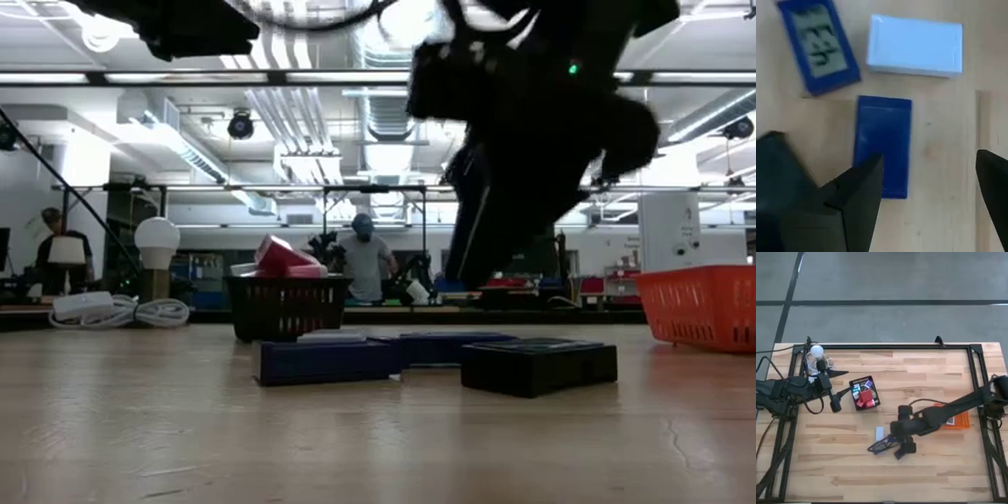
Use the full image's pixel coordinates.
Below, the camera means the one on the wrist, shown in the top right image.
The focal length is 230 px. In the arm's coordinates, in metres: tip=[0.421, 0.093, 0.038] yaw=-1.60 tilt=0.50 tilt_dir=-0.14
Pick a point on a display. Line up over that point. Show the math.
Display: pixel (818, 43)
Going straight down, the gripper lands at: (925, 162)
Error right in the image ≈ -0.069 m
Error up in the image ≈ 0.074 m
Image right, in the arm's axes = (cos(yaw), sin(yaw)) = (cos(-1.60), sin(-1.60)) = (-0.029, -1.000)
Image up, in the arm's axes = (-sin(yaw), cos(yaw)) = (1.000, -0.029)
Move = error right · image right + error up · image up = -0.069 · (-0.029, -1.000) + 0.074 · (1.000, -0.029) = (0.076, 0.067) m
Target = tip + move = (0.421, 0.093) + (0.076, 0.067) = (0.497, 0.160) m
Length of the move = √(0.076² + 0.067²) = 0.101 m
Lined up to begin with (within 0.02 m)? 0.101 ≥ 0.02, so no
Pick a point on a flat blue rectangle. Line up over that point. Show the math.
Flat blue rectangle: pixel (882, 146)
Going straight down, the gripper lands at: (925, 162)
Error right in the image ≈ -0.028 m
Error up in the image ≈ 0.009 m
Image right, in the arm's axes = (cos(yaw), sin(yaw)) = (cos(-1.60), sin(-1.60)) = (-0.029, -1.000)
Image up, in the arm's axes = (-sin(yaw), cos(yaw)) = (1.000, -0.029)
Move = error right · image right + error up · image up = -0.028 · (-0.029, -1.000) + 0.009 · (1.000, -0.029) = (0.010, 0.028) m
Target = tip + move = (0.421, 0.093) + (0.010, 0.028) = (0.431, 0.121) m
Length of the move = √(0.010² + 0.028²) = 0.030 m
Lined up to begin with (within 0.02 m)? 0.030 ≥ 0.02, so no
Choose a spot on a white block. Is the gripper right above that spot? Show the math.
White block: pixel (915, 45)
Going straight down, the gripper lands at: (925, 162)
Error right in the image ≈ -0.008 m
Error up in the image ≈ 0.075 m
Image right, in the arm's axes = (cos(yaw), sin(yaw)) = (cos(-1.60), sin(-1.60)) = (-0.029, -1.000)
Image up, in the arm's axes = (-sin(yaw), cos(yaw)) = (1.000, -0.029)
Move = error right · image right + error up · image up = -0.008 · (-0.029, -1.000) + 0.075 · (1.000, -0.029) = (0.075, 0.006) m
Target = tip + move = (0.421, 0.093) + (0.075, 0.006) = (0.496, 0.099) m
Length of the move = √(0.075² + 0.006²) = 0.075 m
Lined up (within 0.02 m)? 0.075 ≥ 0.02, so no
